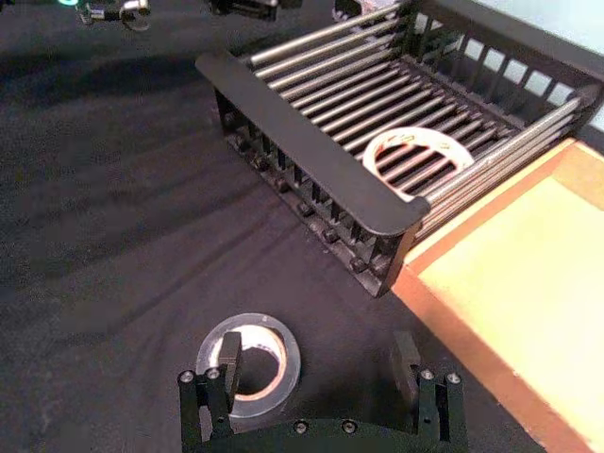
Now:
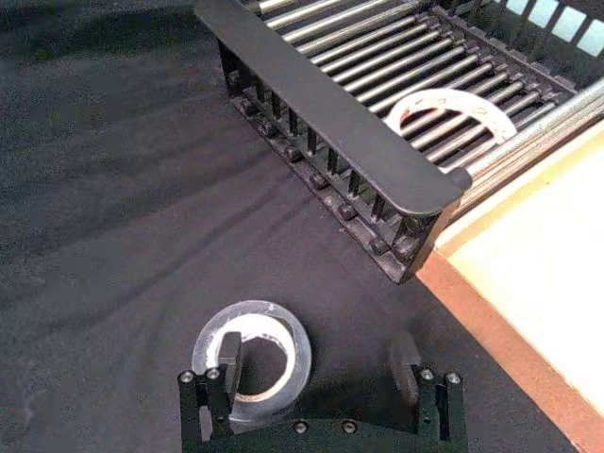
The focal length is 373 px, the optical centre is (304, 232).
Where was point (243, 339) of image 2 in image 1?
[242, 346]
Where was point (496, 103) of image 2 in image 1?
[459, 139]
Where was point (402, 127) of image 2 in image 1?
[377, 161]
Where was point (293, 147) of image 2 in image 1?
[281, 179]
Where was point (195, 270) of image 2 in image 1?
[196, 289]
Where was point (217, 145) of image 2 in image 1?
[213, 178]
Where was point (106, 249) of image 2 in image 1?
[114, 272]
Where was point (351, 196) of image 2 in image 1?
[333, 222]
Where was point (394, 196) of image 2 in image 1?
[366, 221]
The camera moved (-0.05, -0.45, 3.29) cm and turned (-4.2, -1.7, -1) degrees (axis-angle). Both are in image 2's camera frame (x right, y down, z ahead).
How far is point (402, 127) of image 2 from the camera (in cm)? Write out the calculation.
Same point in image 1: (377, 161)
Lens distortion: small
Corrected for the turn = (377, 161) rotated by (4.2, 1.7, 1) degrees = (391, 133)
Disparity in x = 391 − 402 = -11 px
Pixels from centre = 391 − 304 = 87 px
Depth = (focal length × move right − pixels from centre × move ahead) ÷ disparity = (373 × (-0.05) − 87 × 3.29) ÷ (-11) = (-18.65 − 286.23) ÷ (-11) = -304.88 ÷ (-11) = 27.7 cm
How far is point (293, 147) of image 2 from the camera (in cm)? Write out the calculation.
Same point in image 1: (281, 179)
Lens distortion: small
Corrected for the turn = (281, 179) rotated by (4.2, 1.7, 1) degrees = (293, 151)
Disparity in y = 151 − 147 = 4 px, too small to triangulate
Depth ≈ 27.0 cm
